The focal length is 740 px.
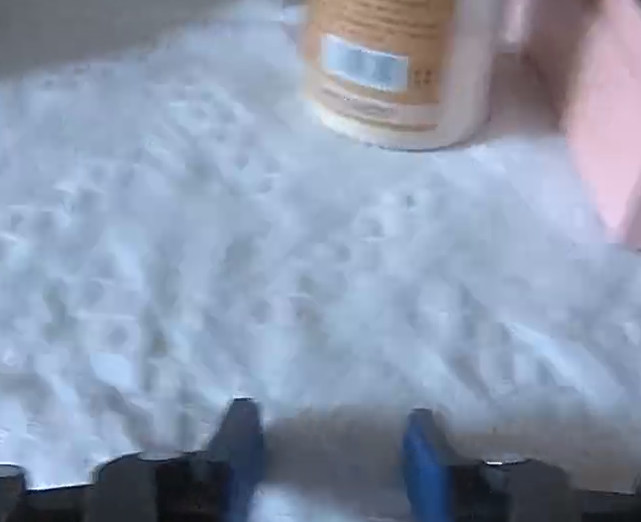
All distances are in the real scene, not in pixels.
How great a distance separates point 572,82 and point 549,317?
0.369 ft

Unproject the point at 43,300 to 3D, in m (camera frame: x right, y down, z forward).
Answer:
(-0.076, 0.011, 0.193)

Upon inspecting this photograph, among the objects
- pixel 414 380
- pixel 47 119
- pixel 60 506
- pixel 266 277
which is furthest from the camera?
pixel 47 119

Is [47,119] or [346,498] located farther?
[47,119]

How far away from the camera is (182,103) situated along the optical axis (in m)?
0.273

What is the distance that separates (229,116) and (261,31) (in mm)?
67

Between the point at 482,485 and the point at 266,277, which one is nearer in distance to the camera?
the point at 482,485

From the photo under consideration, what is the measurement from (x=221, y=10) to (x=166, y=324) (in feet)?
0.605

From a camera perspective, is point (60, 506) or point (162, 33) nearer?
point (60, 506)

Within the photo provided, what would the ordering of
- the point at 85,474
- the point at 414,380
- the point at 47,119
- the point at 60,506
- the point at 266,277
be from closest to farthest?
1. the point at 60,506
2. the point at 85,474
3. the point at 414,380
4. the point at 266,277
5. the point at 47,119

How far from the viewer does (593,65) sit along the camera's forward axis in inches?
9.85

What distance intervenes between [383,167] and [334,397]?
0.101 meters

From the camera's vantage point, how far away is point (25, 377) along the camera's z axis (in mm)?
173

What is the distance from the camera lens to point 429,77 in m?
0.244

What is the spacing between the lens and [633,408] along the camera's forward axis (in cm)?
18.0

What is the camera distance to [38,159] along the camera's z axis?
0.242 meters

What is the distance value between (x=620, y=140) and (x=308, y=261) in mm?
110

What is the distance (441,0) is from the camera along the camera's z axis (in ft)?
0.740

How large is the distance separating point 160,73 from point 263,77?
0.138 feet

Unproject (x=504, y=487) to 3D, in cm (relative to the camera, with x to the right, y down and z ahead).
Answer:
(2.6, 3.2, 9.8)

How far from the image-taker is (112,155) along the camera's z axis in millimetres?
245

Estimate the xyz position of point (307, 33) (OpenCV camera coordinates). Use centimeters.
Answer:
(-0.5, -8.2, 25.7)

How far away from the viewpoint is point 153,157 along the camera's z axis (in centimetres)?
24.6
